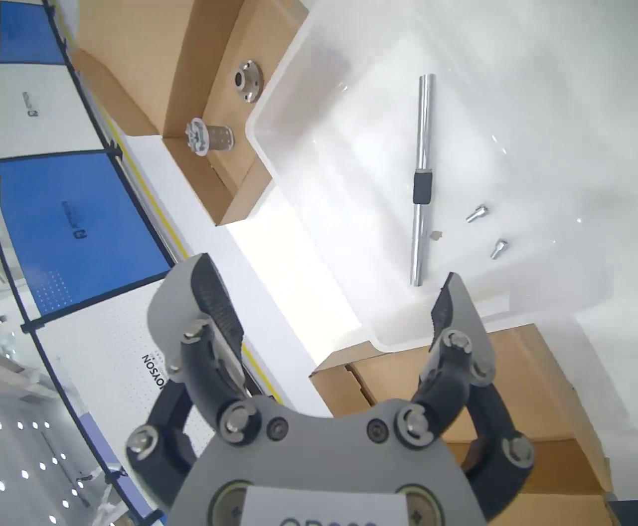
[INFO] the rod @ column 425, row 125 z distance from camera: 9.1in.
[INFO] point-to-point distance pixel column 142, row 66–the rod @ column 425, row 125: 18.5in.
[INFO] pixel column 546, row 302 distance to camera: 8.7in.
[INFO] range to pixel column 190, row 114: 16.3in.
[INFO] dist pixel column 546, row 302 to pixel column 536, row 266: 1.4in.
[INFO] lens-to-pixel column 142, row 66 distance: 14.7in.
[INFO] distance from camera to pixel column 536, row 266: 8.8in.
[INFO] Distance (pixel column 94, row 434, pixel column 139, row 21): 74.5in.
